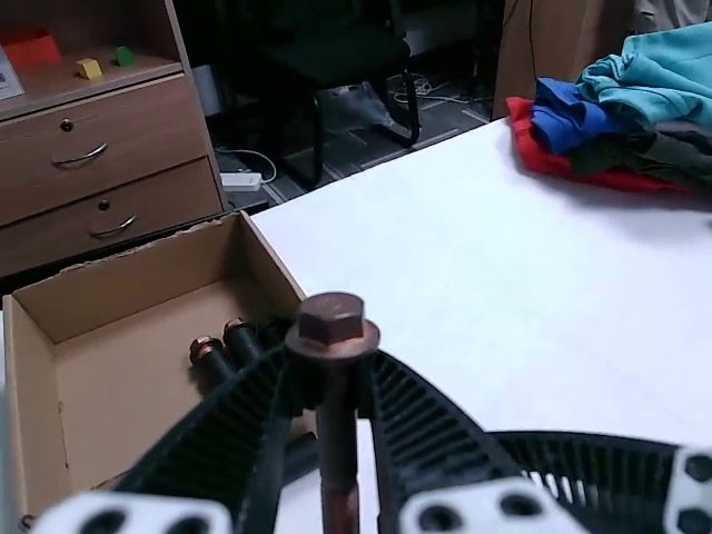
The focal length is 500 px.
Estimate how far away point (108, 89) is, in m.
1.031
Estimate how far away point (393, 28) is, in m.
1.807
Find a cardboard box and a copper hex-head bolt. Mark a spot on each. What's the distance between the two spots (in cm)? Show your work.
Cardboard box: at (100, 334), depth ≈ 34.5 cm
Copper hex-head bolt: at (332, 330), depth ≈ 11.6 cm
Offset across the image ≈ 17.3 cm
Depth offset = 34.5 − 11.6 = 22.9 cm
Total distance = √(offset across the image² + depth offset²) = √(17.3² + 22.9²) = 28.7 cm
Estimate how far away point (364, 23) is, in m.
1.913
